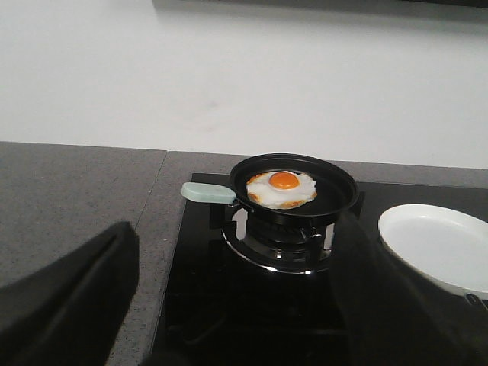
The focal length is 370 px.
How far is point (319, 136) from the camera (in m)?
0.772
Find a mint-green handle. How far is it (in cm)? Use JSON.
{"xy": [199, 192], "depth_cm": 39.0}
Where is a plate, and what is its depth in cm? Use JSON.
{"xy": [441, 242], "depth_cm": 53.2}
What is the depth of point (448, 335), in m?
0.069
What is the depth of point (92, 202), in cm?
57.8
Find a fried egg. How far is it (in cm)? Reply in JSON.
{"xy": [285, 190], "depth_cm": 49.5}
